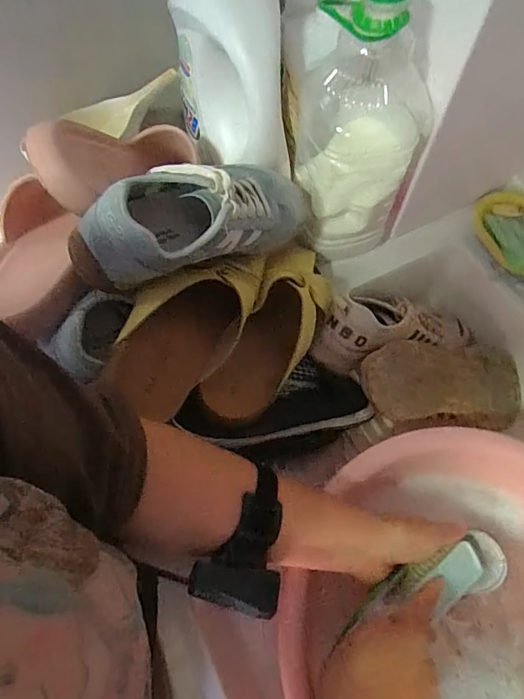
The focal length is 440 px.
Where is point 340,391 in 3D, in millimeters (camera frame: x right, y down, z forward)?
(92, 49, 520)

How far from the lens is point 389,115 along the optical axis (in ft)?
1.444

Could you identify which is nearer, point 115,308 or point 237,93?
point 115,308

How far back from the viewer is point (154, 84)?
0.518 meters

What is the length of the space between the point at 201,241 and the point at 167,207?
0.060 meters

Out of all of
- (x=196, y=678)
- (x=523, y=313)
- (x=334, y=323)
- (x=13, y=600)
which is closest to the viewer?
(x=13, y=600)

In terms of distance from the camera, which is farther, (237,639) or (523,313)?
(523,313)

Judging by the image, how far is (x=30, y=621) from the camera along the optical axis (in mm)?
187

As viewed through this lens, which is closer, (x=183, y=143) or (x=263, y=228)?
(x=263, y=228)

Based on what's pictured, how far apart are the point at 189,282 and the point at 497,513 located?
0.429 meters

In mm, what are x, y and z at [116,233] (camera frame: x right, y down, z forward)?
(-111, -88, 338)

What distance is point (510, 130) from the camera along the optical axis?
0.584m

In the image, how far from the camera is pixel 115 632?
0.226m

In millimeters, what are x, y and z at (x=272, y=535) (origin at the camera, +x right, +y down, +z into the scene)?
(8, 154, 367)

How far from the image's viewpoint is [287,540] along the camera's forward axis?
371 mm

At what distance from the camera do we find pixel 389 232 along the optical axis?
0.590m

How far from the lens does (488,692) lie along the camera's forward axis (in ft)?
1.397

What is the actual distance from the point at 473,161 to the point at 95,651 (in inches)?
27.24

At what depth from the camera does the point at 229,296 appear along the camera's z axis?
0.610 m

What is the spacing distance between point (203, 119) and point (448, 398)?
17.27 inches

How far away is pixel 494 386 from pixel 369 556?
11.97 inches

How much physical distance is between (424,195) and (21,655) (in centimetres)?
69.9

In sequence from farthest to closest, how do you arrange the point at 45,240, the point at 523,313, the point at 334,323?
1. the point at 523,313
2. the point at 334,323
3. the point at 45,240
